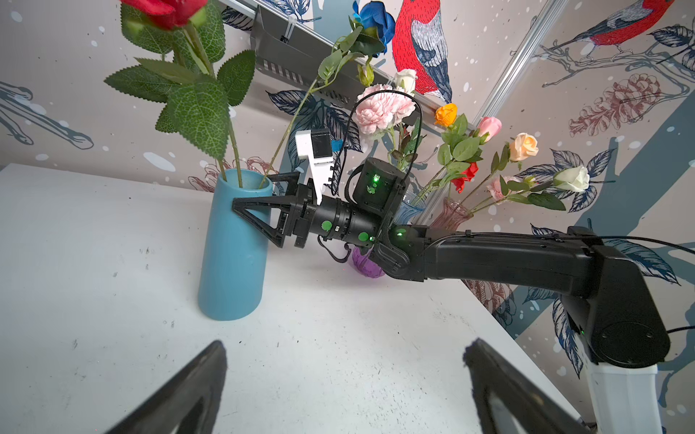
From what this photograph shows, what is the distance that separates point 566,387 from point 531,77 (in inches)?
33.60

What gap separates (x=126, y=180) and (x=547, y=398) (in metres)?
0.742

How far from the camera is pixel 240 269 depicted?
1.154ft

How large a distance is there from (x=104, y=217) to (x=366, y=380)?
0.554 metres

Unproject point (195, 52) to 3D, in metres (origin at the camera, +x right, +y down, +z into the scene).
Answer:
(-0.145, -0.143, 0.235)

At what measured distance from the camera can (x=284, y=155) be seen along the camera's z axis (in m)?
0.705

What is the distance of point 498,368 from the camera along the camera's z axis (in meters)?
0.077

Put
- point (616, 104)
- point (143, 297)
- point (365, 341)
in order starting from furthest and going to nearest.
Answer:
point (616, 104)
point (365, 341)
point (143, 297)

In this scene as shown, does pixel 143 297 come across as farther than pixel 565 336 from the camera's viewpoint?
No

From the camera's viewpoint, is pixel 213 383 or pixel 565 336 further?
pixel 565 336

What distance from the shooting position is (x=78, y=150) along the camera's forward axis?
50.8 cm

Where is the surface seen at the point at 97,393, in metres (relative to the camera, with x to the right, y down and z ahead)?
(-0.281, 0.193, 0.276)

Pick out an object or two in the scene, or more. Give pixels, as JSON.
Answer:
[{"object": "purple vase", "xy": [366, 267]}]

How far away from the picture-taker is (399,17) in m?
0.632

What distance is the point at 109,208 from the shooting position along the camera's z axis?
47.6 centimetres

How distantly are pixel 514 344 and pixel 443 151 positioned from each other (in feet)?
1.793

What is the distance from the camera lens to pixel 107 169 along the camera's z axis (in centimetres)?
54.4

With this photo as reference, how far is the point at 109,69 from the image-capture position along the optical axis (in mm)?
466
